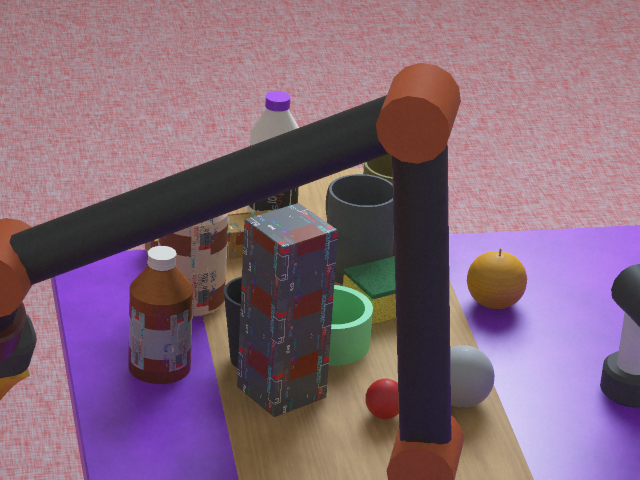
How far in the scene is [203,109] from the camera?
439.4 cm

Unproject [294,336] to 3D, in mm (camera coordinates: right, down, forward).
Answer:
(-26, 100, 2170)

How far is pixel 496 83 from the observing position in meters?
4.587

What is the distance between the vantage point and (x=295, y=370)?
7.196ft

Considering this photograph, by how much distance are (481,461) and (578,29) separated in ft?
9.306

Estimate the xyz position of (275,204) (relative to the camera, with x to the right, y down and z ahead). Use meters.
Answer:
(-0.054, -0.043, 2.548)

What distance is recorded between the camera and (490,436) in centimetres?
219.8

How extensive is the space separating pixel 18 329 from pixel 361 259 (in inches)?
25.51

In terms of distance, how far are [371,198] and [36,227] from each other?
0.743m

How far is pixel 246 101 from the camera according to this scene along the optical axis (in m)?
4.439

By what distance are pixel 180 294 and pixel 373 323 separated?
269 mm

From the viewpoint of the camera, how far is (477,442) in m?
2.188

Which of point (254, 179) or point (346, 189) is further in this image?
point (346, 189)

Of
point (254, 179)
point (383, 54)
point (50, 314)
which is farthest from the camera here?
point (383, 54)

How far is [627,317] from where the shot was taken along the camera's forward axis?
223.1cm

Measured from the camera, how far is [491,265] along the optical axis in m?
2.389

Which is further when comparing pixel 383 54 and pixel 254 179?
pixel 383 54
